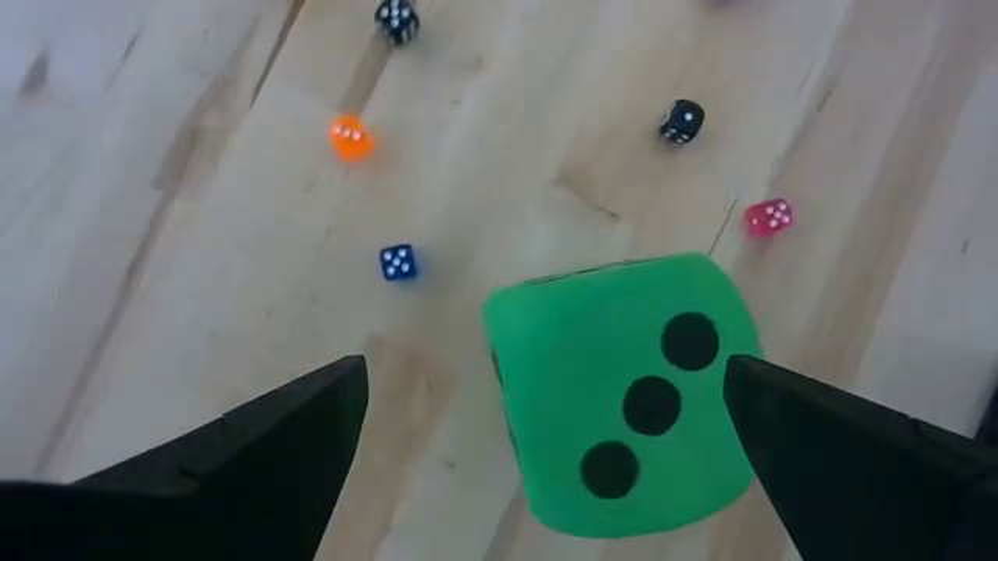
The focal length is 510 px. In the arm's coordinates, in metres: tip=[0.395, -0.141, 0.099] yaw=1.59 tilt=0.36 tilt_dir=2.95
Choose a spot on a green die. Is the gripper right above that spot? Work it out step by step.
Green die: at (626, 388)
Where the gripper would land: (530, 352)
Offset right in the picture ≈ 0.027 m
Offset up in the picture ≈ -0.011 m
Picture right, in the arm's axes = (cos(yaw), sin(yaw)) = (cos(1.59), sin(1.59)) = (-0.019, 1.000)
Picture up, in the arm's axes = (-sin(yaw), cos(yaw)) = (-1.000, -0.019)
Move = offset right * picture right + offset up * picture up = 0.027 * (-0.019, 1.000) + (-0.011) * (-1.000, -0.019) = (0.010, 0.027) m
Goal = tip + move = (0.395, -0.141) + (0.010, 0.027) = (0.405, -0.114) m
Distance to move = sqrt(0.010^2 + 0.027^2) = 0.029 m
Lined up (within 0.02 m)? 0.029 >= 0.02, so no
